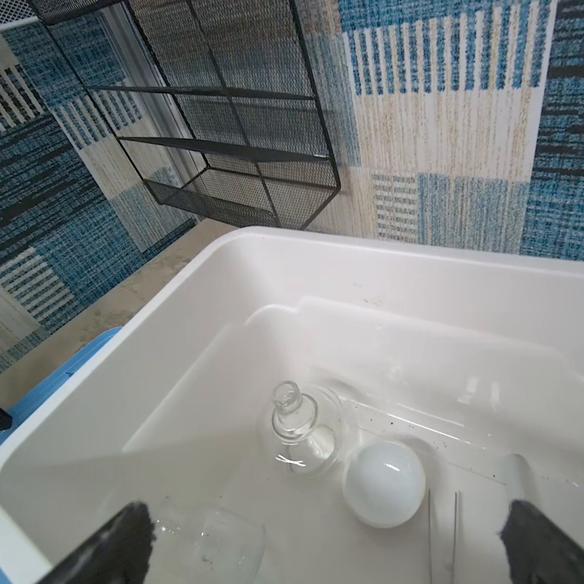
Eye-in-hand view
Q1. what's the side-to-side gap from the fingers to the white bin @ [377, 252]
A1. Right: 1.5 inches.

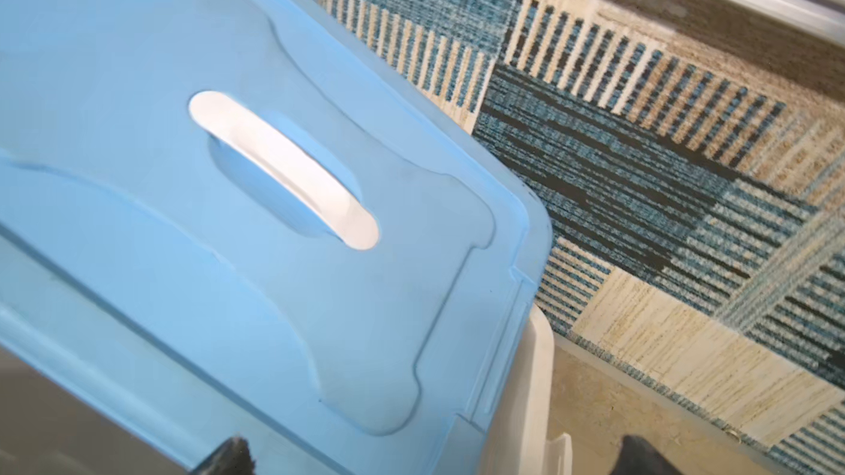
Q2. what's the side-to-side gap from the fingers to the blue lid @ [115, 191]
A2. Left: 5.3 inches.

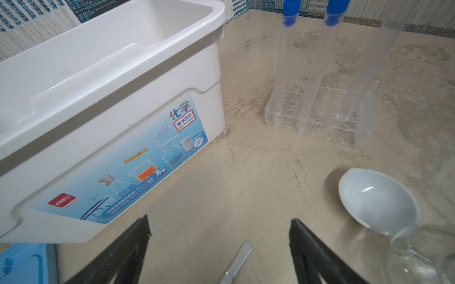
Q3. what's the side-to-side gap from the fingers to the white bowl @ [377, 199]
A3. Right: 7.0 inches.

